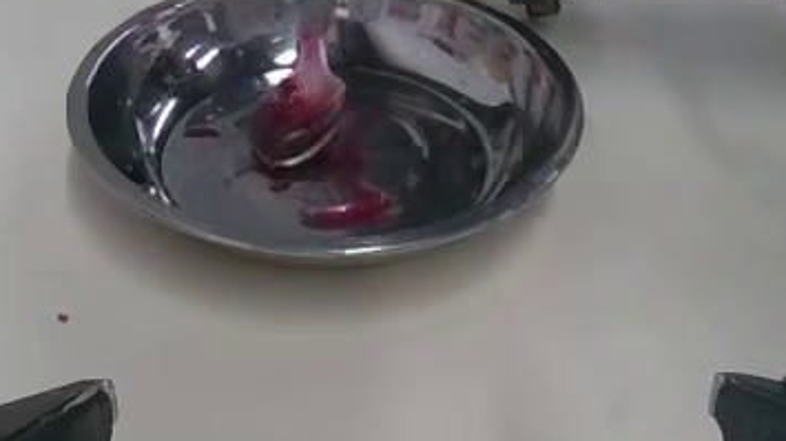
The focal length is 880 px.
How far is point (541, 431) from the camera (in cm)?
18.7
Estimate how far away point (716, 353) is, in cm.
20.4
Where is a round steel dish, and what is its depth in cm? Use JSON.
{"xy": [461, 118], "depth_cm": 25.5}
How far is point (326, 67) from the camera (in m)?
0.261
